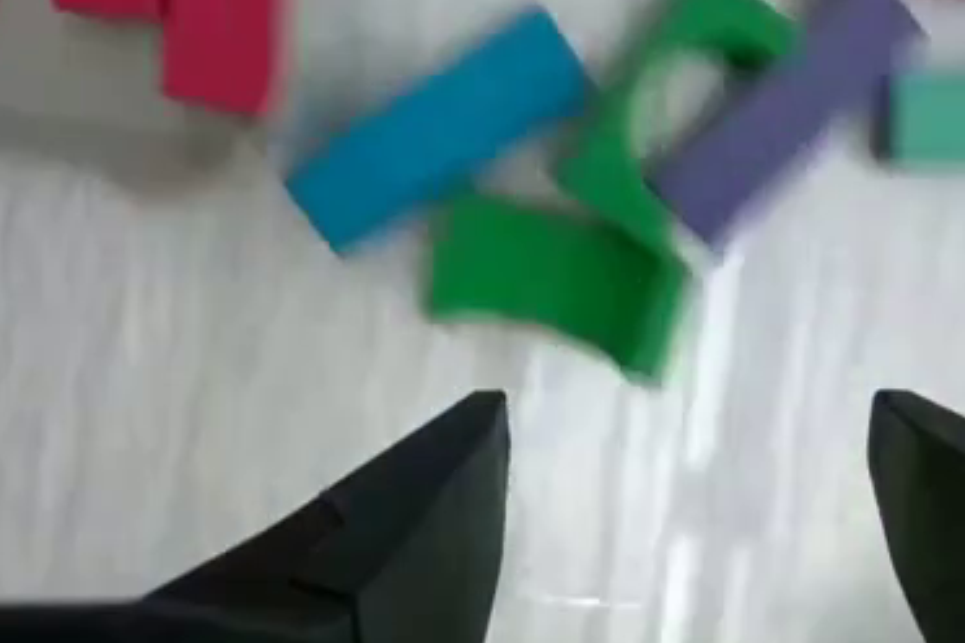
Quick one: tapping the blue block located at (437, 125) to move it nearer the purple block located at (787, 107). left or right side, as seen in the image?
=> left
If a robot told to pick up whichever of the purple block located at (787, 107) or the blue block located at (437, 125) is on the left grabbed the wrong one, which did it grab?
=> the purple block
